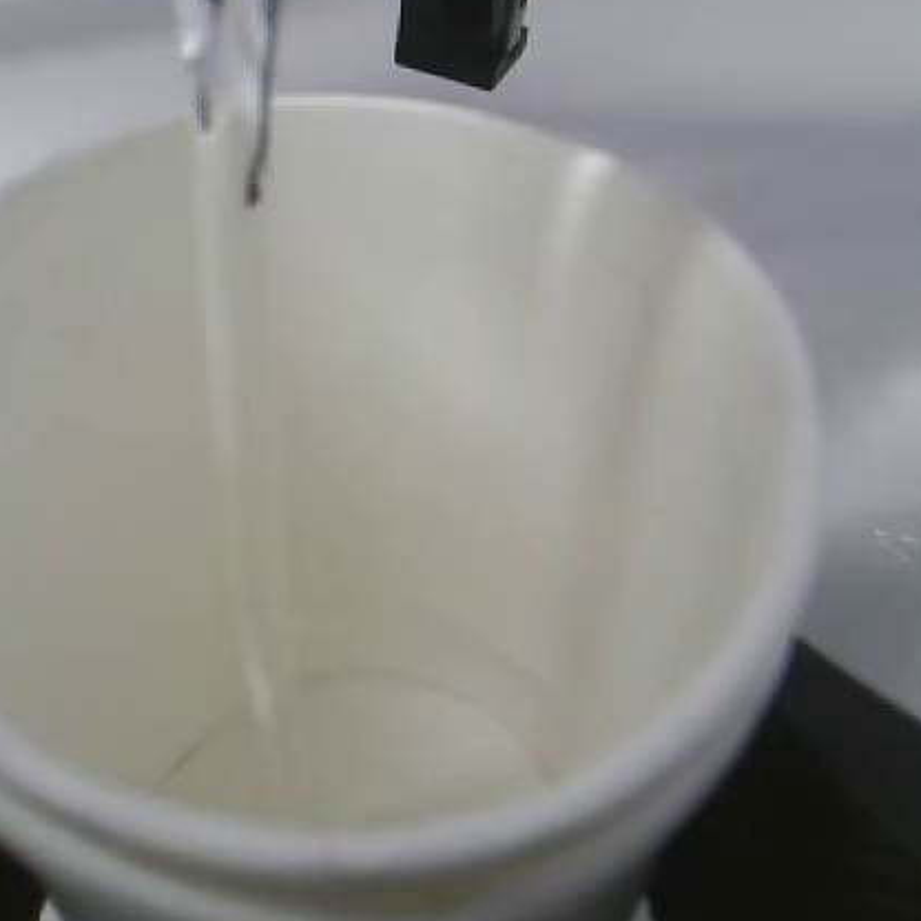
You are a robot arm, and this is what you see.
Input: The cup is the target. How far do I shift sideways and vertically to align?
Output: Shift 1.8 cm to the right and 3.5 cm down.
